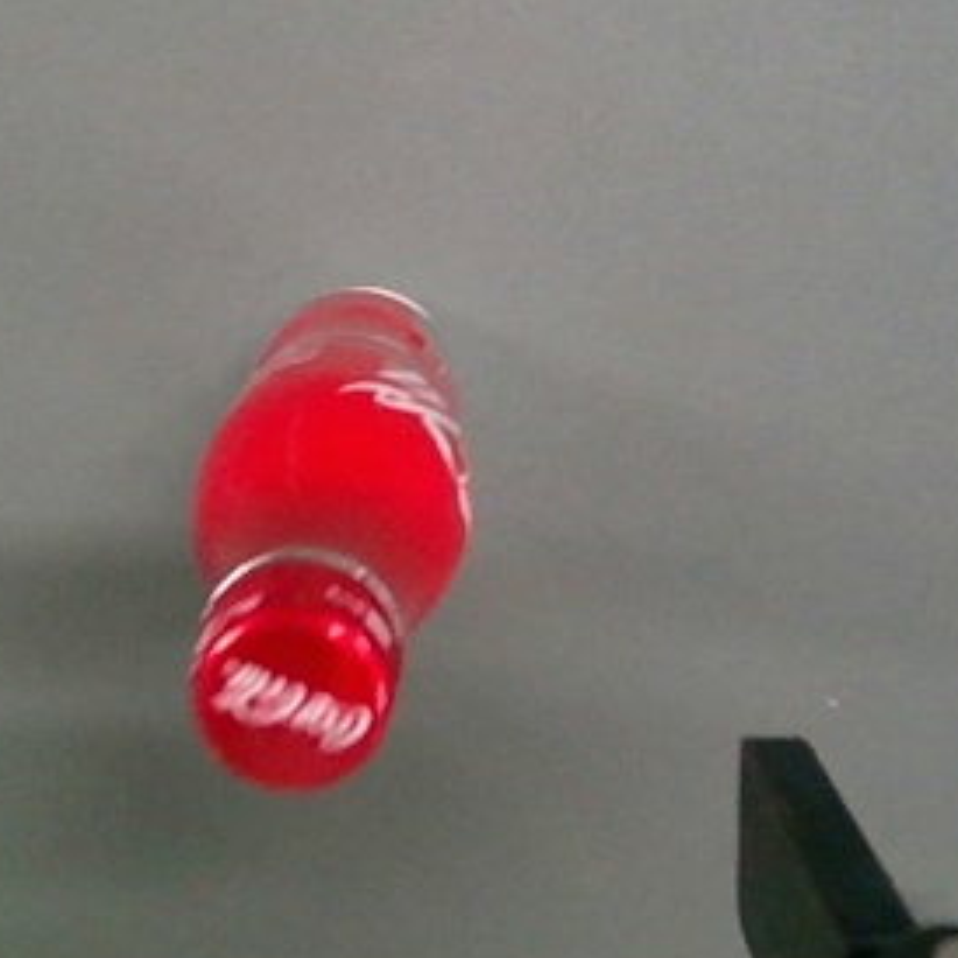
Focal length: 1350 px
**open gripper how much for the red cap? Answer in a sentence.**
In reality, the red cap is 25 millimeters wide.

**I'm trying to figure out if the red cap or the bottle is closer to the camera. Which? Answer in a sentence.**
For the red cap versus the bottle, closer to the camera is the red cap.

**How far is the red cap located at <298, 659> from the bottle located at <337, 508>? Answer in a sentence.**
A string stretched from the red cap located at <298, 659> to the bottle located at <337, 508> would measure 43 millimeters.

